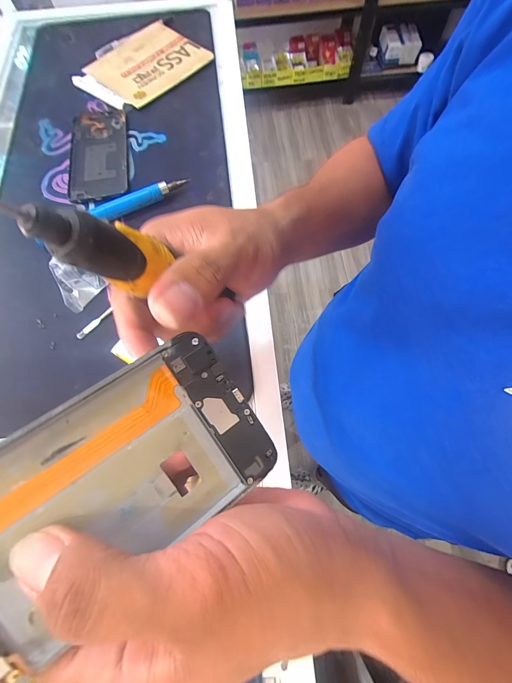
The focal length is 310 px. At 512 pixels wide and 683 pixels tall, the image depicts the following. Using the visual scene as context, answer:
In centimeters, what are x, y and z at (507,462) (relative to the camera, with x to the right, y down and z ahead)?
(11.8, 5.6, 14.3)

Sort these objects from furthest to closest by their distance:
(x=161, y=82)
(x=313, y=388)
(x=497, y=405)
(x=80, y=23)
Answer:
(x=80, y=23) → (x=161, y=82) → (x=313, y=388) → (x=497, y=405)

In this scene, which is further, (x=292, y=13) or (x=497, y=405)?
(x=292, y=13)

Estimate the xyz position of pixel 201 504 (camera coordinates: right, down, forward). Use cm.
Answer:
(-2.3, 6.9, 12.9)

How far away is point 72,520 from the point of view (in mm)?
113

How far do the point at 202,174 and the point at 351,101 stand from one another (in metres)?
2.177

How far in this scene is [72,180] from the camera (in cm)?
40.2

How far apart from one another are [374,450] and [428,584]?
0.093 m

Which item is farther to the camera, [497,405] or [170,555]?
[497,405]

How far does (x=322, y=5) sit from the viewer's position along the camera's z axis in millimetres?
1842

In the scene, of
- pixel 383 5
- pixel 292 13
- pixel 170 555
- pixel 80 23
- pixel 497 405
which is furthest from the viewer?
pixel 292 13

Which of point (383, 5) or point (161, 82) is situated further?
point (383, 5)

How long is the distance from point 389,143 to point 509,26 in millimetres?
127

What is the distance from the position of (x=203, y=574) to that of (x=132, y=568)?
0.022 meters

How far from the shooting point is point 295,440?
4.083 ft

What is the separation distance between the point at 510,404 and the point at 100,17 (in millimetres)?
918

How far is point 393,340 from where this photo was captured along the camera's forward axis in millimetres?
203

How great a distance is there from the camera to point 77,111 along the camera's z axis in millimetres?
453

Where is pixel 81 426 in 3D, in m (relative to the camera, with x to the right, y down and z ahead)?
(-0.068, 0.033, 0.119)

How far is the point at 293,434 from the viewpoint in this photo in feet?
4.126

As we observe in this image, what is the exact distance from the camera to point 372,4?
1.644m

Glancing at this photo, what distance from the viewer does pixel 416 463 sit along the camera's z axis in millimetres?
195

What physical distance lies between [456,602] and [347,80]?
2.596 m
